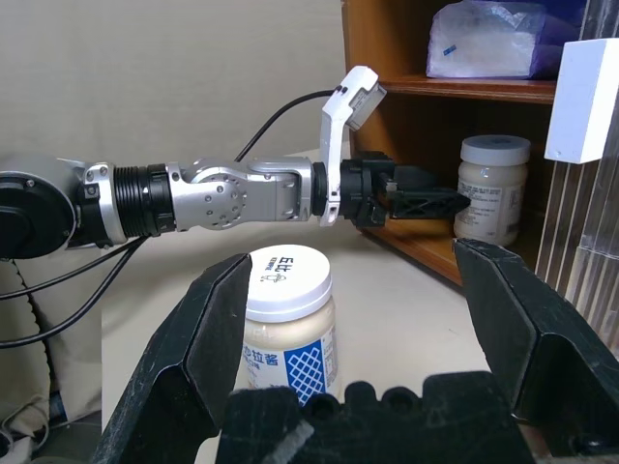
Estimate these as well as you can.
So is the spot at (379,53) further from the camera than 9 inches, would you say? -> yes
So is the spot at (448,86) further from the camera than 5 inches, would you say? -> yes
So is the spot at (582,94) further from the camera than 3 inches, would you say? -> yes
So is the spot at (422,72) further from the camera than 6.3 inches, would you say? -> yes
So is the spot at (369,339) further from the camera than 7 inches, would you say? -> yes
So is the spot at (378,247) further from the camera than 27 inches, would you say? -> no
